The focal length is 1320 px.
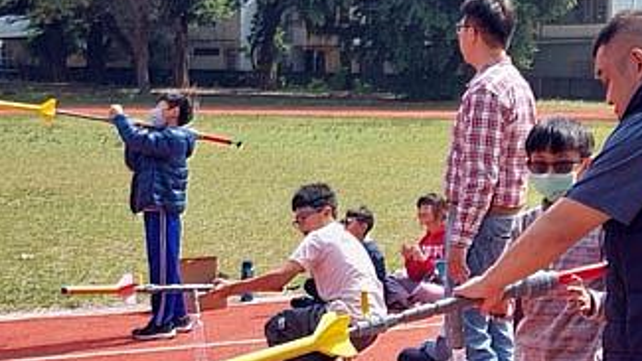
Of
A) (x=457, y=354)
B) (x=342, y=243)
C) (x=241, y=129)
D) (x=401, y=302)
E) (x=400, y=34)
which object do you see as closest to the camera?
(x=457, y=354)

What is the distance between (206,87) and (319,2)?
15.1 meters

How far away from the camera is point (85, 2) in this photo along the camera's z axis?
54.8 m

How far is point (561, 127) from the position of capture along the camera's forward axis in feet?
16.3

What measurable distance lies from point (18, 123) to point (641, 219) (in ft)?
124

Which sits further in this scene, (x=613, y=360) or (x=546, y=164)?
(x=546, y=164)

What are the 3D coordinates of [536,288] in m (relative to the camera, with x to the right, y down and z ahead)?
(0.65, 0.33, 3.98)

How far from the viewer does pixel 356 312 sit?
7.33m

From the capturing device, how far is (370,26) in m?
61.6

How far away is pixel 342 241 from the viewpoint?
7783 mm

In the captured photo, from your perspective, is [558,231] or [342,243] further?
[342,243]

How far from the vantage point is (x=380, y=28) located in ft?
199

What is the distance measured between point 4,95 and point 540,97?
83.3 feet

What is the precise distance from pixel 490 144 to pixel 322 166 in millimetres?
19483

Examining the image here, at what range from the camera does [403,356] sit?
27.1 ft

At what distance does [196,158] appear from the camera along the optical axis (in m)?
26.8

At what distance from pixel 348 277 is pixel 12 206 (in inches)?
475

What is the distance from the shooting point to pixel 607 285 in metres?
3.76

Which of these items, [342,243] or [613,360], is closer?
[613,360]

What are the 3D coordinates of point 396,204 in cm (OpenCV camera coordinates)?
(108, 34, 1898)

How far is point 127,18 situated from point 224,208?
140 feet

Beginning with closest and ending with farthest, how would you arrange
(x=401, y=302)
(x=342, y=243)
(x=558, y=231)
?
(x=558, y=231)
(x=342, y=243)
(x=401, y=302)

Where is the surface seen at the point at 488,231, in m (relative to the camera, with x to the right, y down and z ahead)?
(0.80, 0.25, 6.27)
